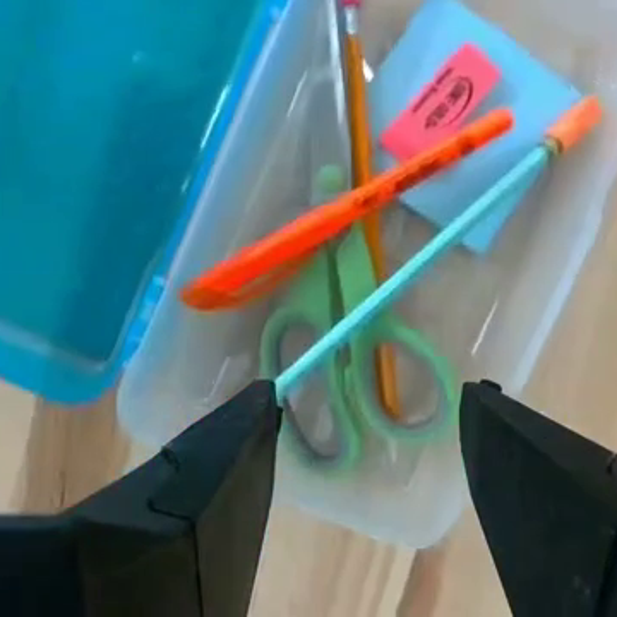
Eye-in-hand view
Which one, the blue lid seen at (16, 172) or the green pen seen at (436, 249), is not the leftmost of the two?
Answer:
the green pen
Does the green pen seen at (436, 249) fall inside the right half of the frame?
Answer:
yes
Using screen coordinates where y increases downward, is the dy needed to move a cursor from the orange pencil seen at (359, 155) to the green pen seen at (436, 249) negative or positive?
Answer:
positive
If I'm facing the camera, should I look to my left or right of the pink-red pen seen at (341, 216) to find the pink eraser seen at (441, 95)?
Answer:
left
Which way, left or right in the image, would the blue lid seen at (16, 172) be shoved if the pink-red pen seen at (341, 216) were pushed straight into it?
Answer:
left
